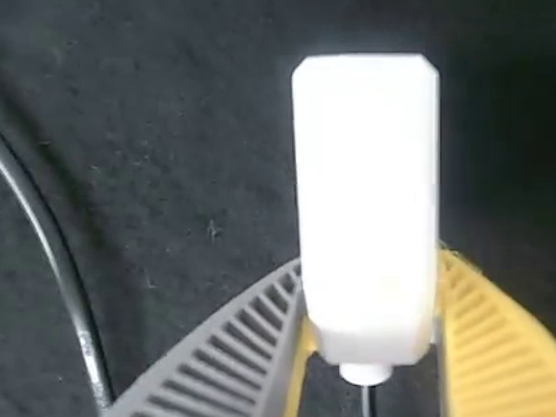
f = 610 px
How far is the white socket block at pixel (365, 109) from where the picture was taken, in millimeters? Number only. 103
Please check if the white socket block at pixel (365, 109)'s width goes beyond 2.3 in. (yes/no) No
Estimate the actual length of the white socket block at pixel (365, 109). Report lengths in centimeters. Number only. 5.6
